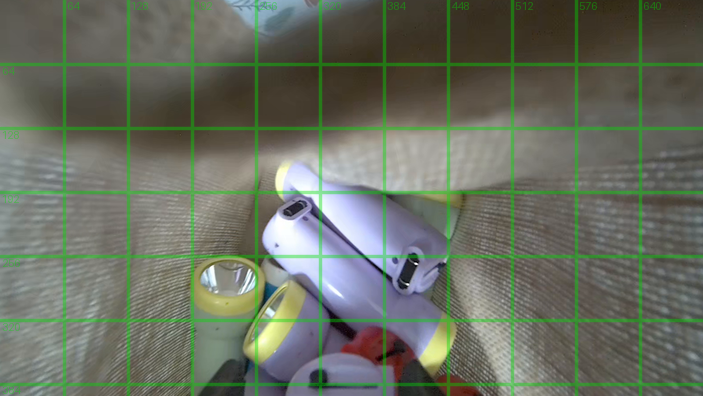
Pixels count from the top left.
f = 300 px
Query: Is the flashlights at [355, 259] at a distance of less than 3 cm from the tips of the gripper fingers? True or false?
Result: false
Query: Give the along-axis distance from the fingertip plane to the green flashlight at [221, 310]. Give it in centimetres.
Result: 6.8 cm
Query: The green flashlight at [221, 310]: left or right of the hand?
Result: left
